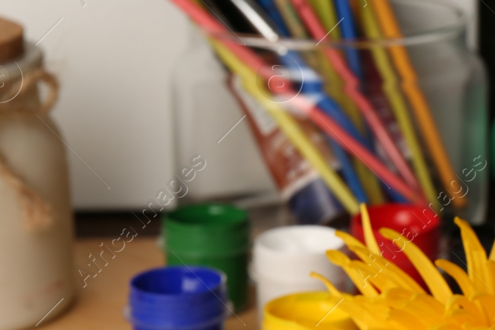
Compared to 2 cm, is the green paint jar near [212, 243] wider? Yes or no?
yes

